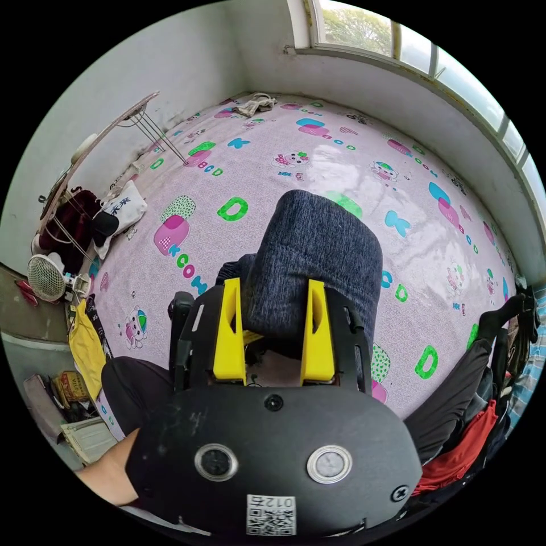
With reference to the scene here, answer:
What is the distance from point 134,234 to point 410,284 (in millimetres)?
1243

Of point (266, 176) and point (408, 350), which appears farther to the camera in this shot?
point (266, 176)

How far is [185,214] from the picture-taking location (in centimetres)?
60.2

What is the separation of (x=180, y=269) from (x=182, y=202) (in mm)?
351

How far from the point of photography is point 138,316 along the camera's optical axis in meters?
0.495

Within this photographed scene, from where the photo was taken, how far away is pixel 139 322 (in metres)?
0.488

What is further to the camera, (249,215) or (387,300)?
(249,215)

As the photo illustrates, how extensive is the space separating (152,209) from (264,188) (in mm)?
605

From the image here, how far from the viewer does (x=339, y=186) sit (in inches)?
22.56

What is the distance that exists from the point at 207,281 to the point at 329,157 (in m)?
0.798

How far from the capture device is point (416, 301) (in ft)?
1.382

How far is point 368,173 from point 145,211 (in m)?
1.158

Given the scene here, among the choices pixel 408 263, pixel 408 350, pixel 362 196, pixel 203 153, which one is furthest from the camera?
pixel 203 153

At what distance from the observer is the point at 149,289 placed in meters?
0.521

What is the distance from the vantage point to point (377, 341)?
406 mm

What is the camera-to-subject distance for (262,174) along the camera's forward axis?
623 millimetres

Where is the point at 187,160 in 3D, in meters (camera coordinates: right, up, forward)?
(-0.534, 0.720, 0.738)

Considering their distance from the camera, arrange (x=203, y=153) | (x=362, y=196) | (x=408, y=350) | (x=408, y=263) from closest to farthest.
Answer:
1. (x=408, y=350)
2. (x=408, y=263)
3. (x=362, y=196)
4. (x=203, y=153)

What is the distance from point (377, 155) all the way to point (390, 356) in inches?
39.26

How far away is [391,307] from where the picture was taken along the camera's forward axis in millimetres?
429

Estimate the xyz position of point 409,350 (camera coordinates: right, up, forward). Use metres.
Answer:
(0.450, -0.241, 0.382)

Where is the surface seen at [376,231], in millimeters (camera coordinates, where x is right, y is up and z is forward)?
(380, 172, 505)

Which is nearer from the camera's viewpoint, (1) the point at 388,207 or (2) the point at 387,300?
(2) the point at 387,300
